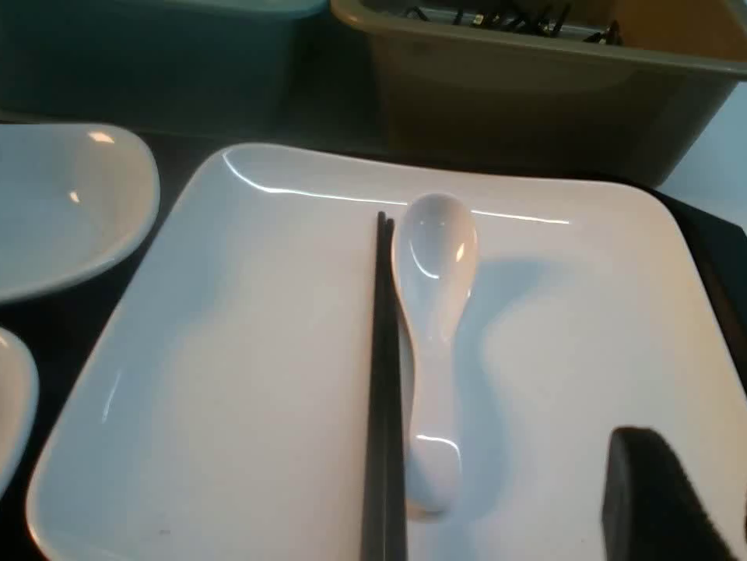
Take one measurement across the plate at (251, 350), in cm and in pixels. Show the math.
Actual span ≈ 24.7 cm
Opposite edges: (93, 352), (728, 352)
Span in pixels = 728 - 93 = 635 px
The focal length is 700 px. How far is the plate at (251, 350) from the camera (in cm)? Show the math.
Distance from the camera = focal length × actual span / span in pixels = 700 × 24.7 / 635 = 27.2 cm
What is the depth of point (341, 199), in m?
0.36
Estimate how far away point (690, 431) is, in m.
0.27
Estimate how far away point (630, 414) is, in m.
0.28
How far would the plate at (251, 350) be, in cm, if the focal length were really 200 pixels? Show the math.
Distance from the camera = focal length × actual span / span in pixels = 200 × 24.7 / 635 = 7.8 cm
